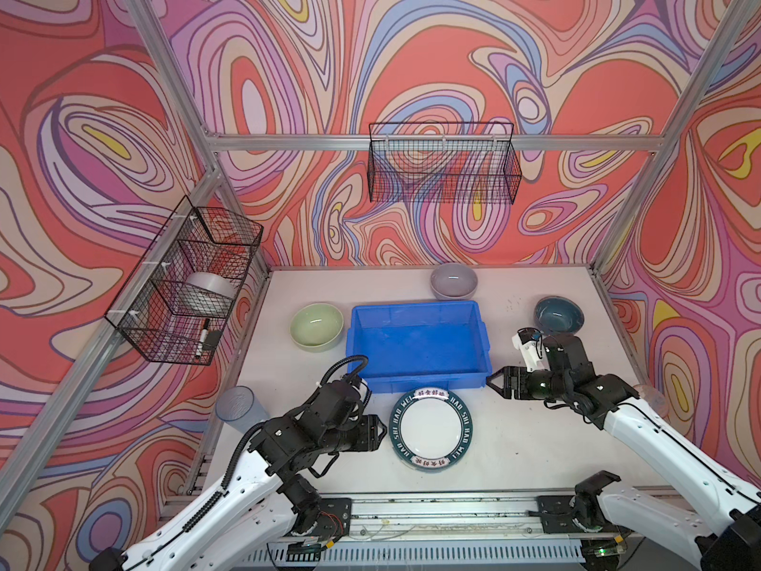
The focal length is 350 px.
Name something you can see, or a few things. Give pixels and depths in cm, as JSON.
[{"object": "green bowl", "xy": [314, 327], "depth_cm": 105.3}, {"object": "dark blue bowl", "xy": [551, 312], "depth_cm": 107.5}, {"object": "grey purple bowl", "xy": [455, 281], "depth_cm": 115.8}]
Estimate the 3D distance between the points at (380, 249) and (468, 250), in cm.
31.1
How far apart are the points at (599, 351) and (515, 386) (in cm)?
47.0
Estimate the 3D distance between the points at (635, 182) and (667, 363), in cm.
53.2
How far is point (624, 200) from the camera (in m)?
1.090
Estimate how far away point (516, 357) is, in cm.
100.6
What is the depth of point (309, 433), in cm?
53.8
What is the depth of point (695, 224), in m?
0.843
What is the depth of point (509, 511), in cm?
75.8
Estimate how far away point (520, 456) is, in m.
0.837
